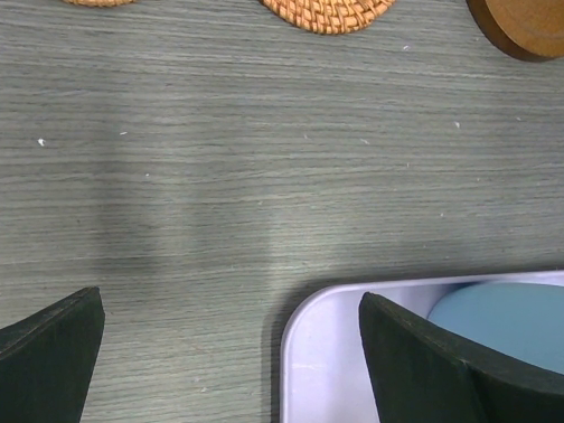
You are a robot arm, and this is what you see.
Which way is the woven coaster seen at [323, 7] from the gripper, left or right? right
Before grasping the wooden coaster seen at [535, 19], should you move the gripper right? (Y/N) Y
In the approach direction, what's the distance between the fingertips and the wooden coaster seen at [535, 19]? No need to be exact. approx. 7 inches
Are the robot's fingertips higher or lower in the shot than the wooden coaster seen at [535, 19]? lower
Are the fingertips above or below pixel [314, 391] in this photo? above
